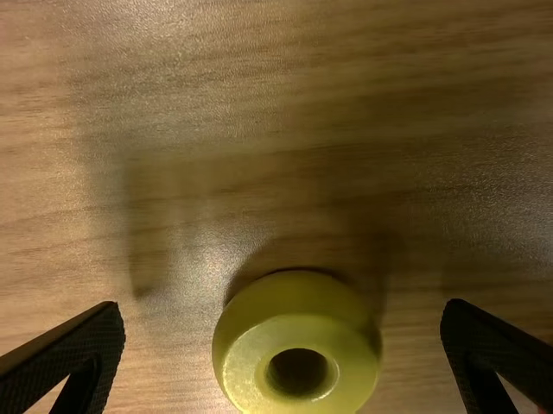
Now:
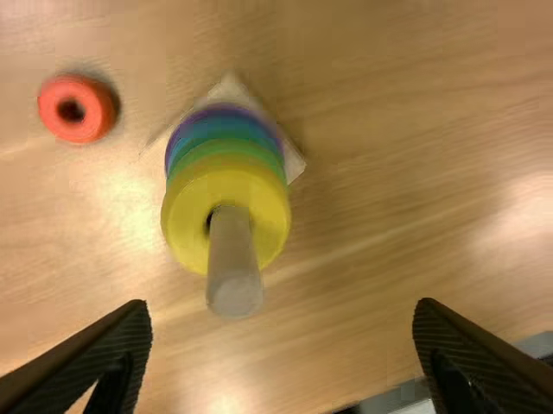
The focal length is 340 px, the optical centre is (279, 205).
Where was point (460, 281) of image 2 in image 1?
out of view
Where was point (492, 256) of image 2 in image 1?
out of view
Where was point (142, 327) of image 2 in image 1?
on the gripper
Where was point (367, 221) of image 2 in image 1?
out of view
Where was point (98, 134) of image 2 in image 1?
out of view
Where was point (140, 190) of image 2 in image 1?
out of view
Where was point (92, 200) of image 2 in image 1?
out of view
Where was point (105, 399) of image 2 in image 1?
on the gripper
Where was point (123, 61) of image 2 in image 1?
out of view
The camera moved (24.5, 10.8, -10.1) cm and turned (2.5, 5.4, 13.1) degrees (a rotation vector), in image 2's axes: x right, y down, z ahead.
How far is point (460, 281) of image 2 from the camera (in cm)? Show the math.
Match in image 1: out of view, so can't triangulate
Depth by eye ≈ 33.3 cm
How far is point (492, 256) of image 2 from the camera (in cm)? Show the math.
Match in image 1: out of view, so can't triangulate
Depth by eye ≈ 33.0 cm
